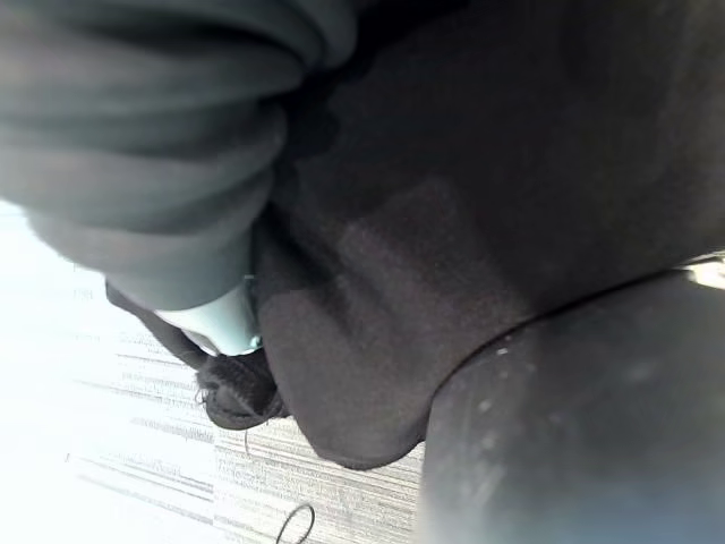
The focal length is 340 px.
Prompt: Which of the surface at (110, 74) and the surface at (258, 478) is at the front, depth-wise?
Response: Looking at the surface at (110, 74) and the surface at (258, 478), what sits nearer the lens is the surface at (110, 74).

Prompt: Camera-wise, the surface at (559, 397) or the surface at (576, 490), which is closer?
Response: Looking at the surface at (559, 397) and the surface at (576, 490), what sits nearer the lens is the surface at (576, 490).

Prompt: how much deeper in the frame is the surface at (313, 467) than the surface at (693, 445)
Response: The surface at (313, 467) is more remote from the camera than the surface at (693, 445) by 0.646 m.

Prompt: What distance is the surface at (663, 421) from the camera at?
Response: The surface at (663, 421) lies at roughly 0.087 m from the camera.

